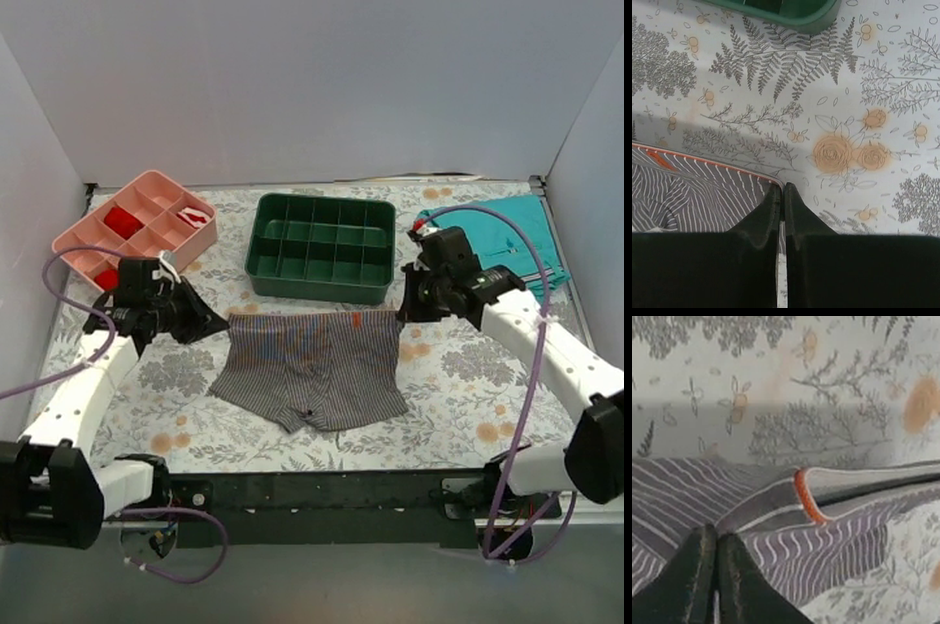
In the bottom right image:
How far into the scene is the spot at pixel (828,435), counting from the camera? In centimetres, please. -> 40.8
Which is at a greater distance from the camera, the spot at pixel (934,605) or the spot at pixel (933,449)? -> spot at pixel (934,605)
Need the farther of the spot at pixel (921,509) and the spot at pixel (741,366) from the camera. -> spot at pixel (921,509)
